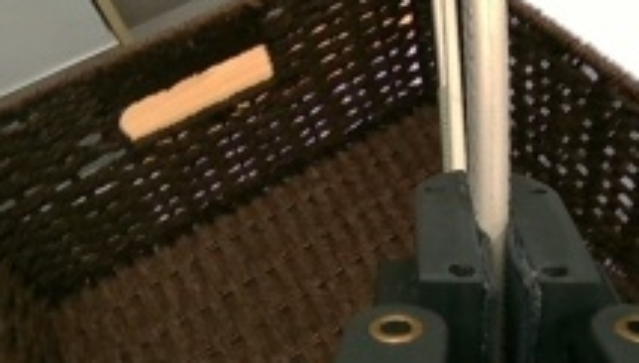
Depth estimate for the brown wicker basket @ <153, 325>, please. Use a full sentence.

By my estimate, the brown wicker basket @ <153, 325> is 34.8 centimetres from the camera.

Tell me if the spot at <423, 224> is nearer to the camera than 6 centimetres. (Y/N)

N.

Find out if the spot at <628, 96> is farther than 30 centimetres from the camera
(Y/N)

N.

